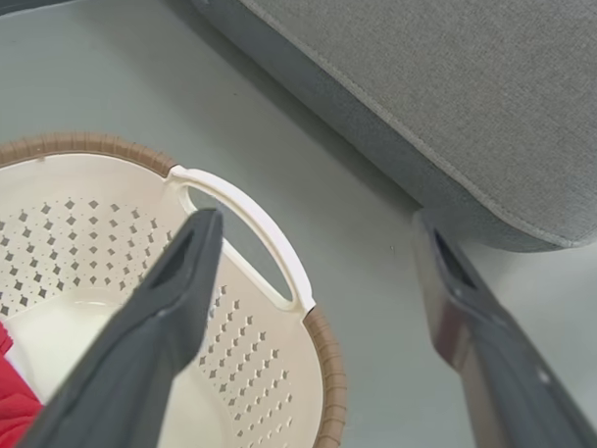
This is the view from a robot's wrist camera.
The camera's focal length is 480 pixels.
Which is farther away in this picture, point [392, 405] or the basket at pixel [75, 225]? Point [392, 405] is more distant.
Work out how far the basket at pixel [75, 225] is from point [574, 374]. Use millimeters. I get 483 mm.
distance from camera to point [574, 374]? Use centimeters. About 47.4 cm from the camera.
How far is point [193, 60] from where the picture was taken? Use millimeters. 536 mm.
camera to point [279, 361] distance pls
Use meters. 0.274 m, roughly.
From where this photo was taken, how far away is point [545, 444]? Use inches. Roughly 2.7 in.
